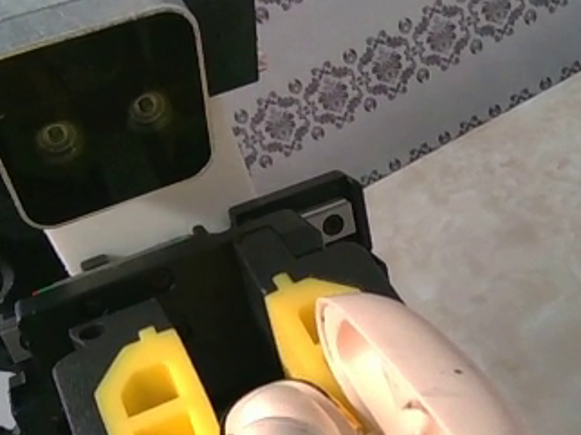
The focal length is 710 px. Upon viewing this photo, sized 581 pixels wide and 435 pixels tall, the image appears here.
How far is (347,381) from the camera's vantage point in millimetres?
127

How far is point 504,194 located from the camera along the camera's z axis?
611mm

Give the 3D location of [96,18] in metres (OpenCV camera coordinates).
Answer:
(-0.033, -0.033, 0.124)

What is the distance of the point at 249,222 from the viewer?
0.172 meters

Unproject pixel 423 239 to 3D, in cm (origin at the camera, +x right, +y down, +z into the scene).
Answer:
(11.3, 2.0, 61.1)

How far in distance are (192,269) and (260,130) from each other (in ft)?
1.847

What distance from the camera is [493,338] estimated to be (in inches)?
19.68

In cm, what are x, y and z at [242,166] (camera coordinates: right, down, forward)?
(-1.2, -1.2, 18.2)

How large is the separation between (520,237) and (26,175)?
48.8cm

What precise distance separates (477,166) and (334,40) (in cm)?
18.1

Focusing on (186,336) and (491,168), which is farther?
(491,168)

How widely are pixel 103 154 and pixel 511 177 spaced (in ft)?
1.753

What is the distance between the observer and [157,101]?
139 millimetres

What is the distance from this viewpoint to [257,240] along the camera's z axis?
0.165 meters

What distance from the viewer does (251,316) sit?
0.568ft

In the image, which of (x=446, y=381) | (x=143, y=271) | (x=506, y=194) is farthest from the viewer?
(x=506, y=194)

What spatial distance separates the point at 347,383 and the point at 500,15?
0.671 metres

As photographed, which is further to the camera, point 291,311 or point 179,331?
point 179,331

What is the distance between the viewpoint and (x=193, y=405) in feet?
0.429

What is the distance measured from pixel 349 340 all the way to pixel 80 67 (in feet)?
0.219

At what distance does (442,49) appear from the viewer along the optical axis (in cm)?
72.9

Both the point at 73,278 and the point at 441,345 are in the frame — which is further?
the point at 73,278

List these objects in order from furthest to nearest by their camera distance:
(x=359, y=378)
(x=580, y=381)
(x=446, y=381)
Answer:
1. (x=580, y=381)
2. (x=359, y=378)
3. (x=446, y=381)
